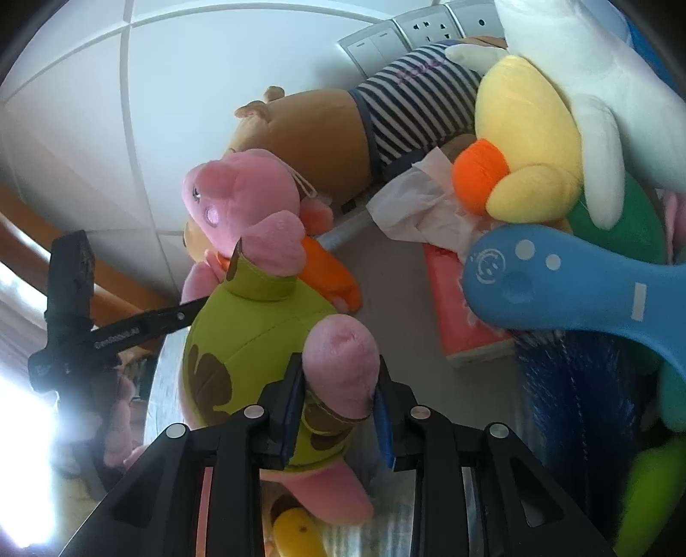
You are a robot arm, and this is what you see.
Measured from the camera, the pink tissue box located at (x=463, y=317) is 0.146 m away.
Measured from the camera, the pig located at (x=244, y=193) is 0.182 m away.
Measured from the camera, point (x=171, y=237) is 0.490 m away.
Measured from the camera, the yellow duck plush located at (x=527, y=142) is 0.089 m away.
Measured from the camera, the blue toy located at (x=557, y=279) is 0.085 m away.
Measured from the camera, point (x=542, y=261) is 0.092 m away.
